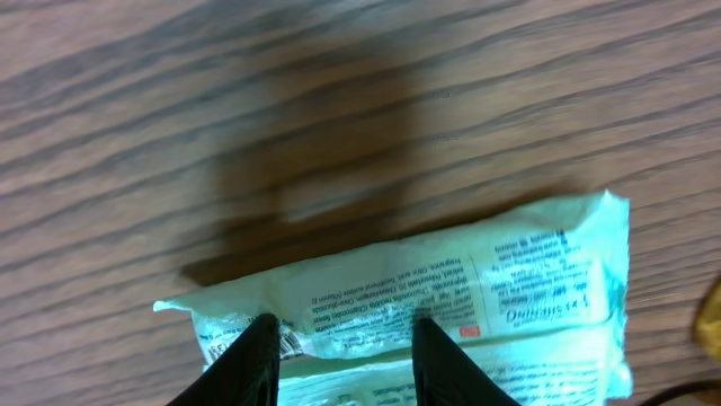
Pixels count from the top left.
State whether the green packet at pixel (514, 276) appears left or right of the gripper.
right
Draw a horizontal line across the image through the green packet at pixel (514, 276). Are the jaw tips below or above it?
below
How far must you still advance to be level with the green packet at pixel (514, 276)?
0.6 cm
